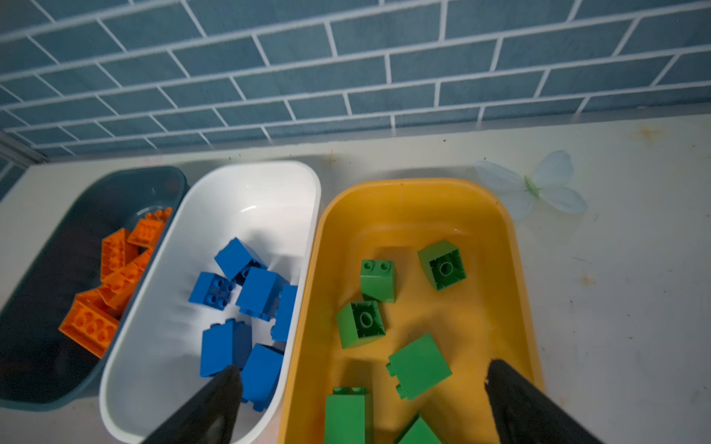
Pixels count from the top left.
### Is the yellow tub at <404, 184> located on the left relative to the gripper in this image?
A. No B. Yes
A.

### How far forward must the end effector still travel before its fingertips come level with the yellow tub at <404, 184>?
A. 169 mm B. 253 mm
A.

